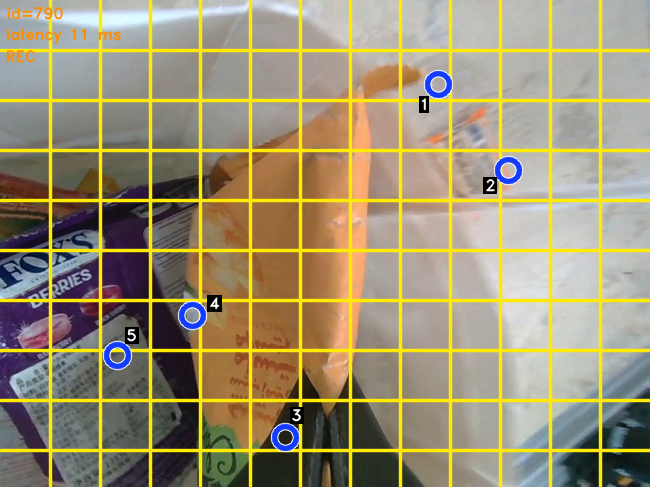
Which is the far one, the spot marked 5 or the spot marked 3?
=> The spot marked 5
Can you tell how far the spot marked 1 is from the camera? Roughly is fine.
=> 40 cm
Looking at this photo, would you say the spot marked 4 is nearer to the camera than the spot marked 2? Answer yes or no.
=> Yes
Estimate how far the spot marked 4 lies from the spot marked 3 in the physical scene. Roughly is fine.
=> 10 cm
